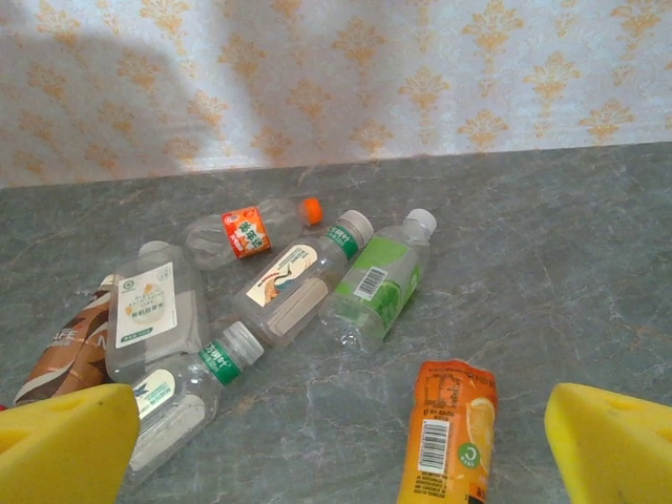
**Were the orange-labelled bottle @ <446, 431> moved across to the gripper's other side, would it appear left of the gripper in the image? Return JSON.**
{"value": "yes"}

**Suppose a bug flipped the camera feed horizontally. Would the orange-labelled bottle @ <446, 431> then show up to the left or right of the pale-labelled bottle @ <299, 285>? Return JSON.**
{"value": "left"}

